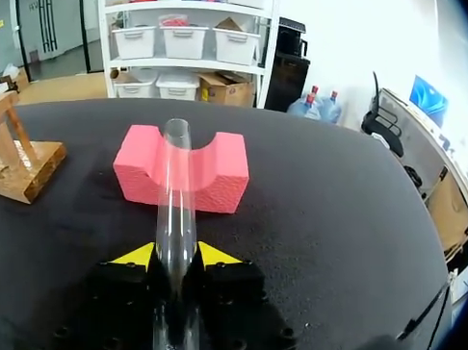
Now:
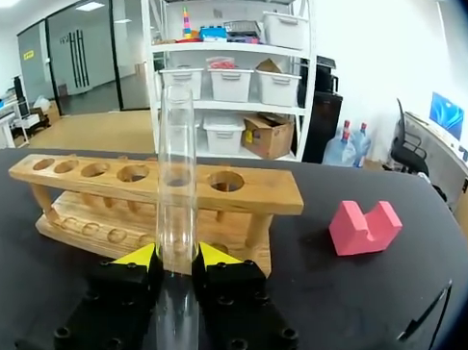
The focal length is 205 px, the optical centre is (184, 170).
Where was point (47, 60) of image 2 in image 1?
[17, 27]
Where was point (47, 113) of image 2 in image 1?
[16, 81]
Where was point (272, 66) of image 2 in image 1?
[232, 26]
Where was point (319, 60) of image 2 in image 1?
[285, 22]
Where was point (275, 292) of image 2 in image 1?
[31, 220]
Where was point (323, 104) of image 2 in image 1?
[287, 66]
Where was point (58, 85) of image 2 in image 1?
[28, 51]
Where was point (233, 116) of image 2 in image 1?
[188, 74]
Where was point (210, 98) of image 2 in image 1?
[163, 56]
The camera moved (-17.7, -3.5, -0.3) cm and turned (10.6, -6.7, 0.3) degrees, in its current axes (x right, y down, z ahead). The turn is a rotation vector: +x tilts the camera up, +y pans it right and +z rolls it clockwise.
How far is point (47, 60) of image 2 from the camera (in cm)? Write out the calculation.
In image 1: (17, 27)
Lens distortion: too large to triangulate
Estimated depth ≈ 280.7 cm
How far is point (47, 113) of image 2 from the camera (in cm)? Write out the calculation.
In image 1: (16, 81)
Lens distortion: too large to triangulate
Estimated depth ≈ 295.1 cm
